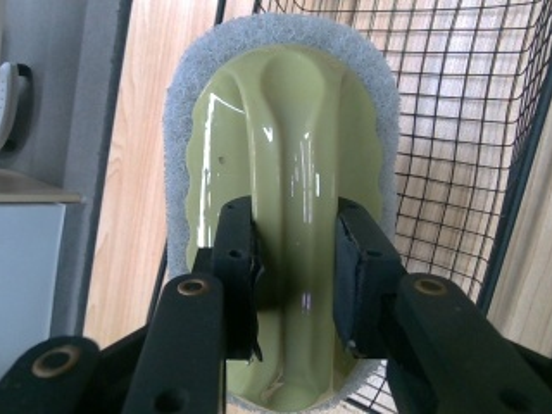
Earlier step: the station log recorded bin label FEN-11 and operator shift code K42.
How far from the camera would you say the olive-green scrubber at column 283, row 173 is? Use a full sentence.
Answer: From where the picture was taken, the olive-green scrubber at column 283, row 173 is about 89 millimetres away.
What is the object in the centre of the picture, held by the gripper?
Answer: a green-handled scrubber
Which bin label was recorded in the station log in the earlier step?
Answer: FEN-11
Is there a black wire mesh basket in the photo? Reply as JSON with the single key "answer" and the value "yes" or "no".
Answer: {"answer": "yes"}
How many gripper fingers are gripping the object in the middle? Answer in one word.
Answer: Two
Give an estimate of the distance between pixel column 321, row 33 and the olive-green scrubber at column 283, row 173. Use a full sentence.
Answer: As the crow flies, pixel column 321, row 33 to the olive-green scrubber at column 283, row 173 is 44 millimetres.
